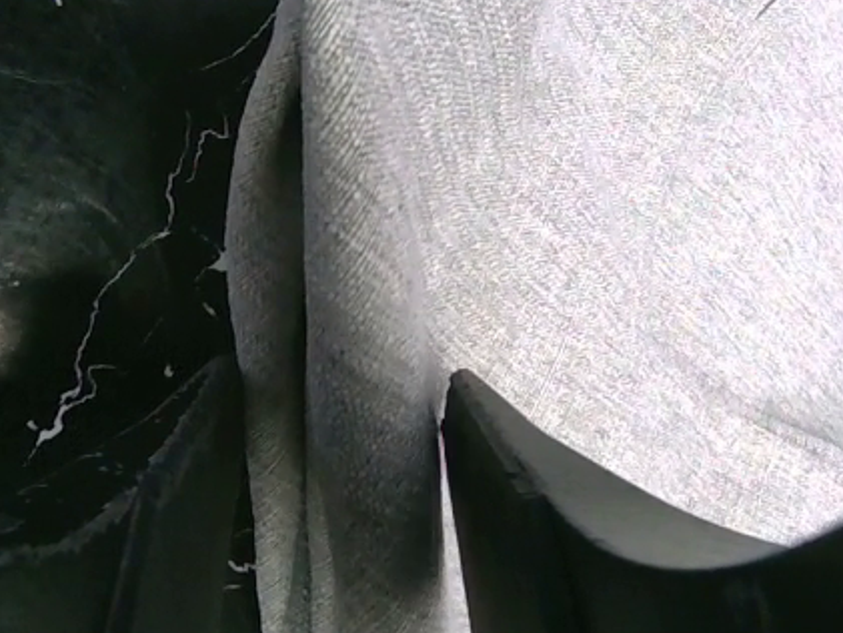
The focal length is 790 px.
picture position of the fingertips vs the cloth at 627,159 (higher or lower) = lower
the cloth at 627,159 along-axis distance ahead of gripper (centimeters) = 8
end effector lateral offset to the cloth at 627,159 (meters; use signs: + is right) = 0.08
